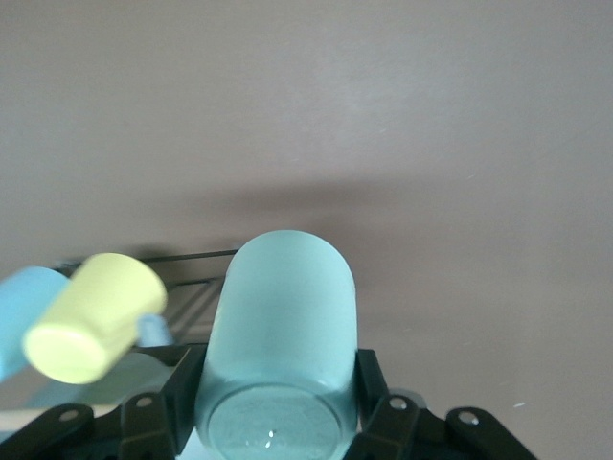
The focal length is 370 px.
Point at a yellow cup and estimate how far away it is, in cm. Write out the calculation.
Pixel: (91, 318)
Endpoints: (62, 291), (127, 349)
Apparent size = √((127 − 62)² + (349 − 291)²) = 87 px
Real size ≈ 6.5 cm
Distance from the camera = focal length × real size ÷ apparent size = 370 × 6.5 ÷ 87 = 27.6 cm
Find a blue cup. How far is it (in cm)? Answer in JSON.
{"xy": [25, 312], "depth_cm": 28.9}
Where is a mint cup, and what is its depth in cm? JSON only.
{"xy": [283, 335], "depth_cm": 12.6}
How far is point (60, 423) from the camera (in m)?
0.101
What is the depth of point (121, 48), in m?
0.356
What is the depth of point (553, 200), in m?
0.364
